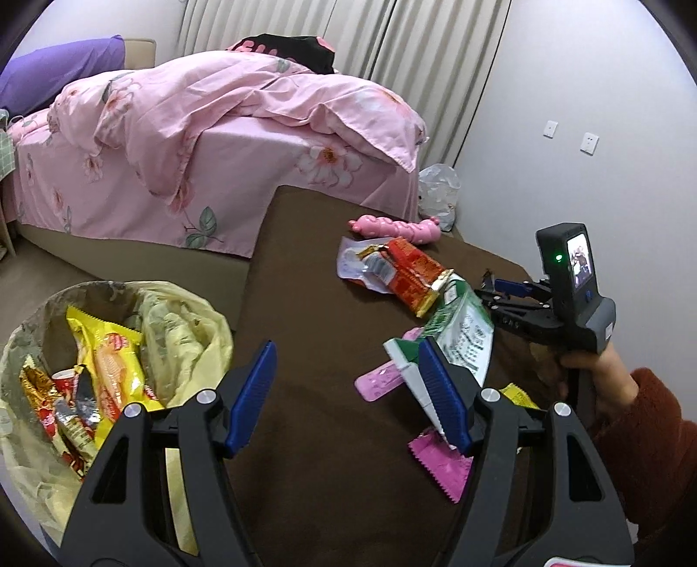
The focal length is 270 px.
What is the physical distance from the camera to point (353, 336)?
204mm

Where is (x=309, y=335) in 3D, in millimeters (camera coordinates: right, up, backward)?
(-26, -41, -191)

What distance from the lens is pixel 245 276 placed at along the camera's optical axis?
0.57m

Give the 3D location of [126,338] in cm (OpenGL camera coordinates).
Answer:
(-17.5, -4.9, -15.8)

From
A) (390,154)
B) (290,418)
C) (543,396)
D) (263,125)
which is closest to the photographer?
(290,418)

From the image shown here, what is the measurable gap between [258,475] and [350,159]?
427mm

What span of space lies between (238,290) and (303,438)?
51.8 cm

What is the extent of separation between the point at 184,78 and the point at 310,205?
0.37 metres

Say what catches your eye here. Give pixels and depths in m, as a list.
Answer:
- torn silver wrapper (362, 266): 0.260 m

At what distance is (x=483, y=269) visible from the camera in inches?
15.89

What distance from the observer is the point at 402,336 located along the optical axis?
22.2cm

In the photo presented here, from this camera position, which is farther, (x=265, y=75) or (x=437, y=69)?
(x=437, y=69)

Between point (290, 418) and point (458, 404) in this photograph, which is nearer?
point (458, 404)

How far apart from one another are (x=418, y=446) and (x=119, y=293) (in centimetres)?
27.7

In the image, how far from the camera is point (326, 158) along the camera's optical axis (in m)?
0.41

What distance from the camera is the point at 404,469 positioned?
13.2 centimetres

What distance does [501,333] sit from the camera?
0.921 feet

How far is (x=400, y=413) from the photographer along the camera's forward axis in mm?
164
